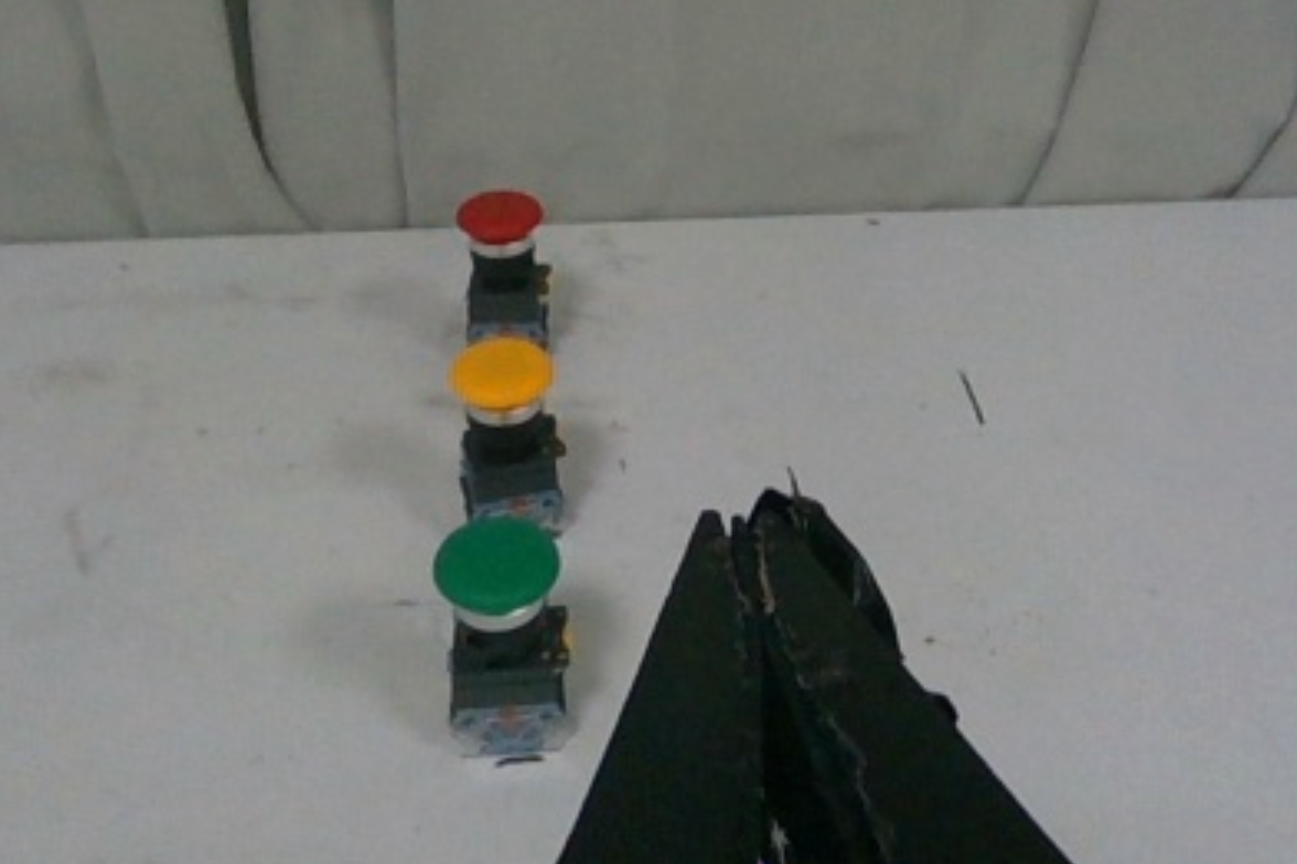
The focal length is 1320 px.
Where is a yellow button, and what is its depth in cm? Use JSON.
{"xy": [501, 375], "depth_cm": 47.0}
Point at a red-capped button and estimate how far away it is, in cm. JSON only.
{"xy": [494, 216], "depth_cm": 57.4}
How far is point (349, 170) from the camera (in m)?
0.682
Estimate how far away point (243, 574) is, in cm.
49.8
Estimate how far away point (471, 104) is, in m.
0.657
